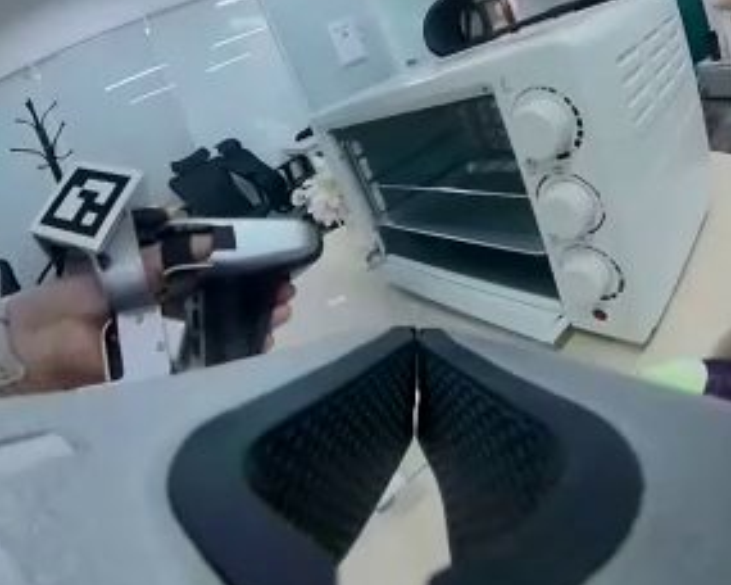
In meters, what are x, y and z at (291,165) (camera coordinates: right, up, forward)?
(-0.683, 1.086, 3.321)

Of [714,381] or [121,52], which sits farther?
[121,52]

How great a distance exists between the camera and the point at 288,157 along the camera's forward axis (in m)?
3.482

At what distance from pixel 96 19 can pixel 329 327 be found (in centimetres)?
403.1

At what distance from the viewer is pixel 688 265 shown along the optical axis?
0.316 m

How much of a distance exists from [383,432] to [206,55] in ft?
13.357

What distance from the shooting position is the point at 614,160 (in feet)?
0.662

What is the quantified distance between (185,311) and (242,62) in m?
3.880

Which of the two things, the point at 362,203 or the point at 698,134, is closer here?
the point at 698,134

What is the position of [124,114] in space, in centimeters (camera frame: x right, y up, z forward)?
(-227.4, 144.2, 307.0)

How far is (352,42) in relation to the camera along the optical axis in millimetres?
3561

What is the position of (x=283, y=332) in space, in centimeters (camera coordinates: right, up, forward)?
(-12.1, -6.1, 60.6)

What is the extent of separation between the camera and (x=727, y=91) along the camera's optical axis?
5.711ft

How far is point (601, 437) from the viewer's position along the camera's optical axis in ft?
0.198

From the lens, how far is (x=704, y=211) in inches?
12.88

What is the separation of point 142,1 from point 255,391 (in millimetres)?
4295

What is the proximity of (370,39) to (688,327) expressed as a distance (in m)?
4.335

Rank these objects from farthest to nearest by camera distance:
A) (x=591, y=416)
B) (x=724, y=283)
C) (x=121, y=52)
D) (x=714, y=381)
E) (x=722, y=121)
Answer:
(x=121, y=52) > (x=722, y=121) > (x=724, y=283) > (x=714, y=381) > (x=591, y=416)

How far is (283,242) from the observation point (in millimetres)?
260

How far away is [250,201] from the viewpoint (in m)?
3.375

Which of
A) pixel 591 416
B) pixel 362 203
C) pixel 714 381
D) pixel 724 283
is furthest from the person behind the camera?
pixel 362 203

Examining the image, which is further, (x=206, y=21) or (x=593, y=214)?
(x=206, y=21)

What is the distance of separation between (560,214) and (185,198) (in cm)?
340.0
